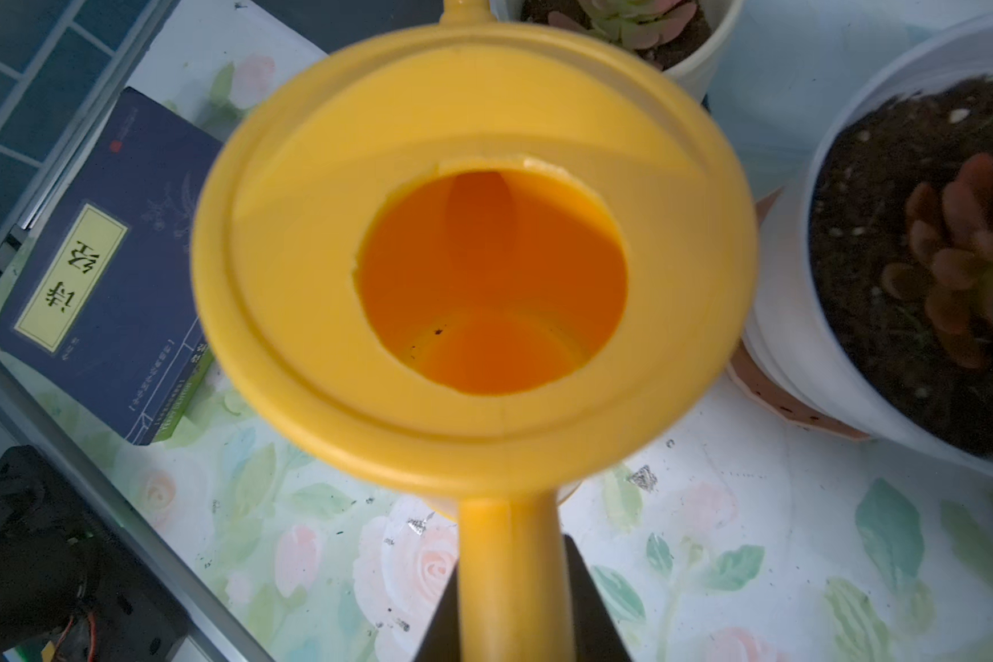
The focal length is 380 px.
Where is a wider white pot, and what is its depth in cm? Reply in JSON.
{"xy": [695, 64], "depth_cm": 15.1}
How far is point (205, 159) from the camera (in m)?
0.26
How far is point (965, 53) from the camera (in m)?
0.12
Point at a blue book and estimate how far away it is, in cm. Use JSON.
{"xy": [98, 321], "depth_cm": 25.4}
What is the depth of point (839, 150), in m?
0.14
